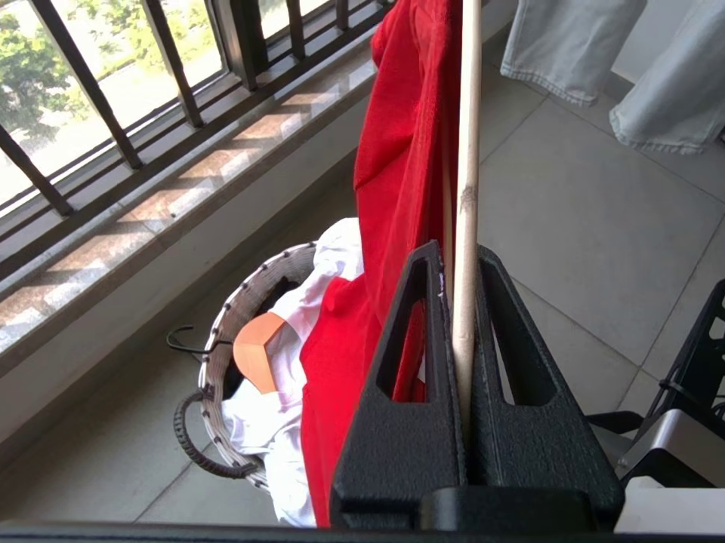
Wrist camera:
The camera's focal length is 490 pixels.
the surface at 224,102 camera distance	78.9cm
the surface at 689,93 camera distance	59.9cm
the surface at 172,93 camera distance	71.6cm
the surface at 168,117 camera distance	73.7cm
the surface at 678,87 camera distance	60.1cm
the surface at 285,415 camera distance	95.9cm
